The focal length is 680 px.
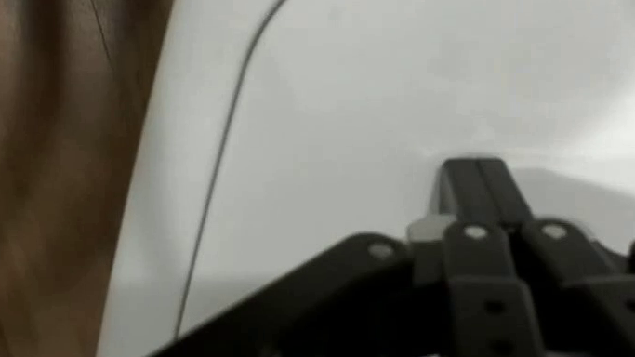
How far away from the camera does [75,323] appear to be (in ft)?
3.019

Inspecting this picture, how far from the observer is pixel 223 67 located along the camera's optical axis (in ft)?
0.534

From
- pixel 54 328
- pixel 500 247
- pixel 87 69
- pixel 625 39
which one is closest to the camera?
pixel 500 247

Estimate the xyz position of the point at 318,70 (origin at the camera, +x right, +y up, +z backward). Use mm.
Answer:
(0, 26, -161)

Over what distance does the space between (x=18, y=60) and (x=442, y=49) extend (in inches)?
30.48

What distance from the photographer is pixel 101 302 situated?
2.969 ft

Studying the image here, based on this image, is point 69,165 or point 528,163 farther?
point 69,165

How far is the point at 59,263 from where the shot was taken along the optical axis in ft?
2.943

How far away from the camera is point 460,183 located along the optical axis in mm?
151

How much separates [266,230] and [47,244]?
79.3 centimetres

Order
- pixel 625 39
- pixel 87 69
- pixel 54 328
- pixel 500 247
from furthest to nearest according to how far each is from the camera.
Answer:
pixel 54 328 → pixel 87 69 → pixel 625 39 → pixel 500 247

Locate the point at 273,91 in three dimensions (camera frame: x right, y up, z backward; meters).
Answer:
(-0.010, 0.021, -0.163)

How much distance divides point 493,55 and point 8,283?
35.10 inches

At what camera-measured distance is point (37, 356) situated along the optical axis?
3.098 feet

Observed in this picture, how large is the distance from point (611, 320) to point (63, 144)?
0.832 metres

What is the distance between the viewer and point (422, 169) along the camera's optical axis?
0.549 ft

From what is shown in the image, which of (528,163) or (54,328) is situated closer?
(528,163)

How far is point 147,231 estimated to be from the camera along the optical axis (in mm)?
178

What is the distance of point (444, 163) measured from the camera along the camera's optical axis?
0.541ft

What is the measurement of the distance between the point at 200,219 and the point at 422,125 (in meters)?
0.060

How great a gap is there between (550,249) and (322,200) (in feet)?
0.212

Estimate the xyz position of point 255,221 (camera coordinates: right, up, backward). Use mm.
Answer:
(-15, -11, -172)
